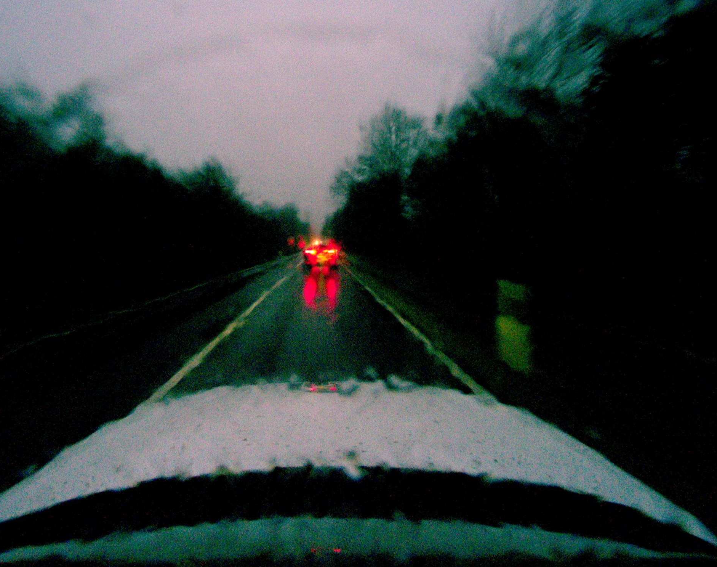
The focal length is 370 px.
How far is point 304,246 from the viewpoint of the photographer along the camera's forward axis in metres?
19.9

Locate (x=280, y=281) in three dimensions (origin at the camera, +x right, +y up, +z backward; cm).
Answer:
(-319, 5, -1496)

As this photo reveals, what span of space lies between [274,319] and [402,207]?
3760cm

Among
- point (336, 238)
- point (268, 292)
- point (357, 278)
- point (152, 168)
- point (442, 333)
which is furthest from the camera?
point (152, 168)

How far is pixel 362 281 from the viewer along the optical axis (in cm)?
1484

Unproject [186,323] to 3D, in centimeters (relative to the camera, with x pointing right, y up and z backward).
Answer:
(-336, -79, -704)

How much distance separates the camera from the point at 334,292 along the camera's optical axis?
65.8 ft

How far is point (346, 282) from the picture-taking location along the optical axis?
20.1 meters

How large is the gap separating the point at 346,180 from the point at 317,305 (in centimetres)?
2410

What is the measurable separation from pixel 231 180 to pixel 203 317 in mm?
36526

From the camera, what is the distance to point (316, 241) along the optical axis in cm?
2010

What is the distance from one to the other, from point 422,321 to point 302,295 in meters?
13.0

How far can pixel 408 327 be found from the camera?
7008 millimetres

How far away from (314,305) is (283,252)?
1376 inches

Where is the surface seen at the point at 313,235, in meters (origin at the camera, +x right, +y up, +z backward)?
(-2.47, 2.60, -19.93)

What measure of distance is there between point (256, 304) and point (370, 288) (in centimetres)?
457

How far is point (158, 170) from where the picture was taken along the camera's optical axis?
75.8 feet

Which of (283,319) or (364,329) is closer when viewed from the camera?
(364,329)

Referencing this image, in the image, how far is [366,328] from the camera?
22.3 feet

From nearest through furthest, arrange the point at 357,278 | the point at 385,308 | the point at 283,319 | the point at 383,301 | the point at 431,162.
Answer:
the point at 283,319, the point at 385,308, the point at 383,301, the point at 357,278, the point at 431,162

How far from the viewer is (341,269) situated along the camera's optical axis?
66.1 feet

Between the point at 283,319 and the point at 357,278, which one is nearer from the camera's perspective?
the point at 283,319

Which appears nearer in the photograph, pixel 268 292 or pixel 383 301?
pixel 383 301
